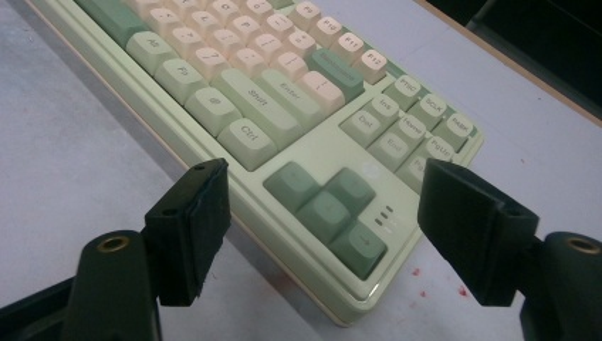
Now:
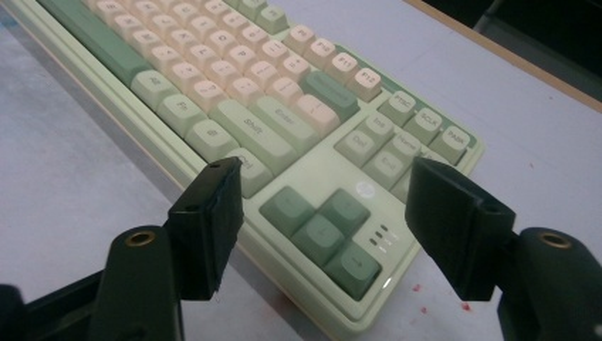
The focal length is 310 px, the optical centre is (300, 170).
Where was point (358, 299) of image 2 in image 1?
[364, 278]
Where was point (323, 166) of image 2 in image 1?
[328, 144]
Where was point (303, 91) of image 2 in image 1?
[308, 67]
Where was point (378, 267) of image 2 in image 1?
[384, 247]
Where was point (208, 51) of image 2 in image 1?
[210, 18]
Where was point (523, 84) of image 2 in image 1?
[515, 83]
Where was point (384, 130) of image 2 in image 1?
[389, 112]
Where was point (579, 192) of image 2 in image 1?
[566, 189]
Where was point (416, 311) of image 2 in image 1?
[416, 295]
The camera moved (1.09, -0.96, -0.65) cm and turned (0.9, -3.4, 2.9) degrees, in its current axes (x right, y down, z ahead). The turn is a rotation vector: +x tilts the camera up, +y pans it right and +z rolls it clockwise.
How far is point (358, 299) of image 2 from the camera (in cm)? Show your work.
In image 1: (364, 278)
Lens distortion: small
With the camera's turn undone = (364, 278) rotated by (-0.9, 3.4, -2.9) degrees = (390, 281)
Disparity in x = 390 - 358 = 32 px
Pixels from centre = 390 - 300 = 90 px
Depth = (focal length × move right - pixels from centre × move ahead) / disparity = (310 × 1.09 - 90 × (-0.65)) / 32 = (337.9 - (-58.5)) / 32 = 396.4 / 32 = 12.4 cm
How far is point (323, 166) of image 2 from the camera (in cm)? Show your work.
In image 1: (328, 144)
Lens distortion: small
With the camera's turn undone = (328, 144) rotated by (-0.9, 3.4, -2.9) degrees = (345, 147)
Disparity in x = 345 - 323 = 22 px
Pixels from centre = 345 - 300 = 45 px
Depth = (focal length × move right - pixels from centre × move ahead) / disparity = (310 × 1.09 - 45 × (-0.65)) / 22 = (337.9 - (-29.25)) / 22 = 367.15 / 22 = 16.7 cm
